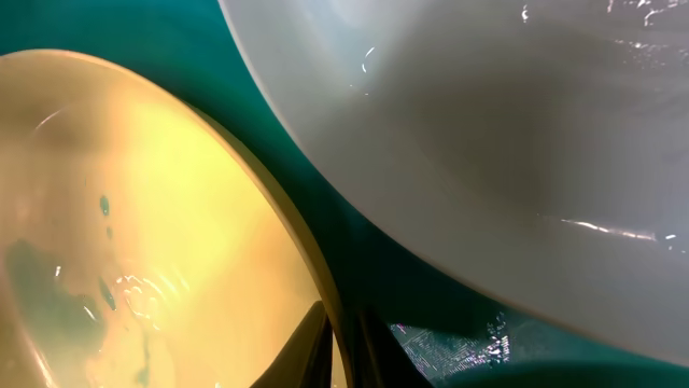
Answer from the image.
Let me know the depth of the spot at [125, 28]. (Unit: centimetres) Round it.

I'd estimate 11 cm.

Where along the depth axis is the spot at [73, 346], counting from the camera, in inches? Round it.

Estimated at 6 in.

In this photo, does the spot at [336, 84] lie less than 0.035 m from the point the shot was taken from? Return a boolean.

False

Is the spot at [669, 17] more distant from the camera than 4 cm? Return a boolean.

True

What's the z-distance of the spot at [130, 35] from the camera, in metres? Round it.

Maybe 0.11 m.

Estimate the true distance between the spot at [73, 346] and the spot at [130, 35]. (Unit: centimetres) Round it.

Roughly 13 cm in a straight line.

